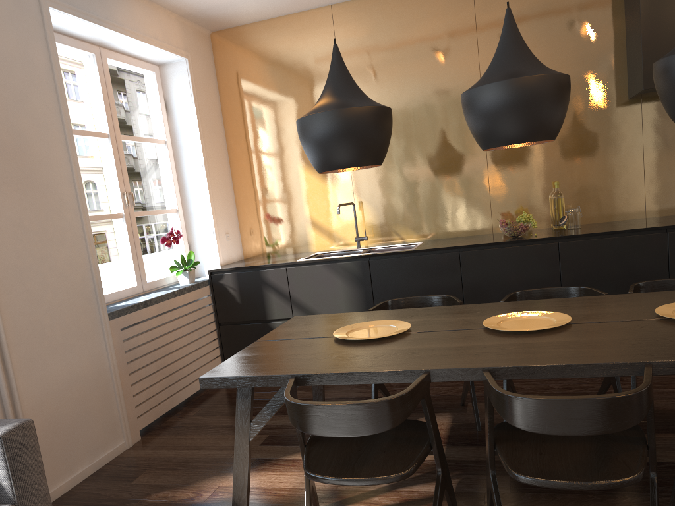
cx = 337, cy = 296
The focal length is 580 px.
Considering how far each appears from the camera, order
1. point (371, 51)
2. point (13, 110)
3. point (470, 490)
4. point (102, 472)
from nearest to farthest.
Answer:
1. point (470, 490)
2. point (13, 110)
3. point (102, 472)
4. point (371, 51)

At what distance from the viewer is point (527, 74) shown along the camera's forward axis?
210 cm

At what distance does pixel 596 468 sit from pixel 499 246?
90.1 inches

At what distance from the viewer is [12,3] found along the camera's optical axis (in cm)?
288

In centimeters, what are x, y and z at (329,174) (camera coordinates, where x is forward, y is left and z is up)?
(479, 6, 100)

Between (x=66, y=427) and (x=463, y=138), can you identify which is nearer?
(x=66, y=427)

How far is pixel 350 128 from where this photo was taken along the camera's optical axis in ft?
7.56

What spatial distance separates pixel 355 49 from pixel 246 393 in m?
3.27

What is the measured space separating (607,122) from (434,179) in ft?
4.21

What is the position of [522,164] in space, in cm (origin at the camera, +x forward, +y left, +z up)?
(437, -139, 99)

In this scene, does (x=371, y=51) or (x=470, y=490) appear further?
(x=371, y=51)

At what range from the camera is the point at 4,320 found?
8.87 feet

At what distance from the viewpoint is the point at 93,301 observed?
3.28 meters

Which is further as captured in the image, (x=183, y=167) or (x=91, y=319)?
(x=183, y=167)

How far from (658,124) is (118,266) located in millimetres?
18426

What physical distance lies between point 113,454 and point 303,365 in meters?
1.70

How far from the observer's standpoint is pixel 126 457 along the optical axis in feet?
10.9

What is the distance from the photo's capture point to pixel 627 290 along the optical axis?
3689mm

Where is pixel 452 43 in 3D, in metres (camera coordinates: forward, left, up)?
(4.35, -0.86, 1.89)

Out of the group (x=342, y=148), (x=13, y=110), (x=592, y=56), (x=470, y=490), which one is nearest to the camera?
(x=342, y=148)

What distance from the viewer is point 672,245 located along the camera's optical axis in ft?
11.7

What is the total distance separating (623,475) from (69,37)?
12.4ft

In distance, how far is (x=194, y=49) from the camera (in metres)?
4.58
